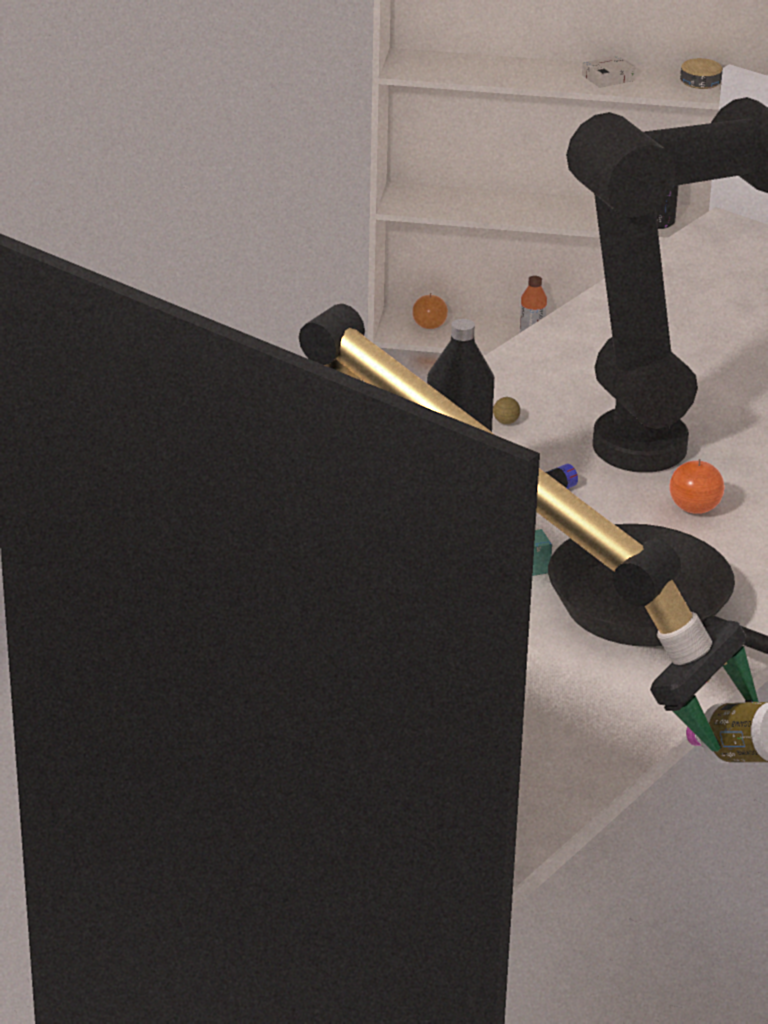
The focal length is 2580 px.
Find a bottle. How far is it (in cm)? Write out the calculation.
Position in the image: (737, 732)
Endpoints: (727, 703), (727, 761)
Span in the image = 761 − 703 = 58 px
True span ≈ 6.6 cm
Distance from the camera = focal length × true span ÷ span in the image = 2580 × 6.6 ÷ 58 = 293.6 cm
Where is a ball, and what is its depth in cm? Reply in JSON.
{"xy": [506, 410], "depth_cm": 368.1}
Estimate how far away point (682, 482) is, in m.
3.48
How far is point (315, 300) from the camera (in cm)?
580.2
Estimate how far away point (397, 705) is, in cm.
279.1
